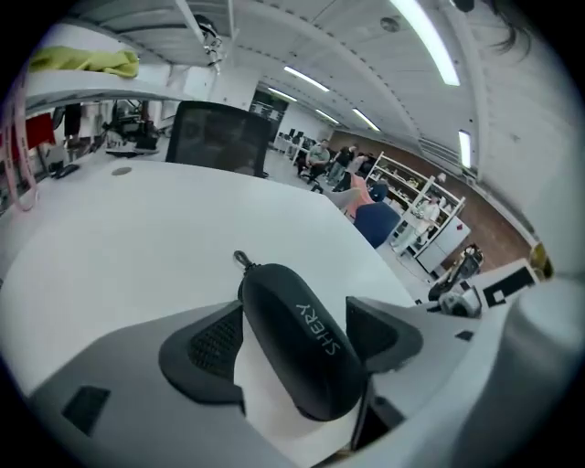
For this image, determine the depth of the black office chair at (219, 137). Round it.
Answer:
about 55 centimetres
For this image, determine the depth of the point at (239, 266). Round it.
Answer:
about 17 centimetres
For this image, determine the depth of the point at (176, 237). Round it.
Answer:
about 16 centimetres
For this image, determine the depth of the point at (181, 254). Round it.
Answer:
about 15 centimetres
For this image, determine the depth of the point at (382, 275). Round it.
Answer:
about 29 centimetres
For this image, determine the depth of the point at (398, 149). Round it.
Answer:
about 362 centimetres
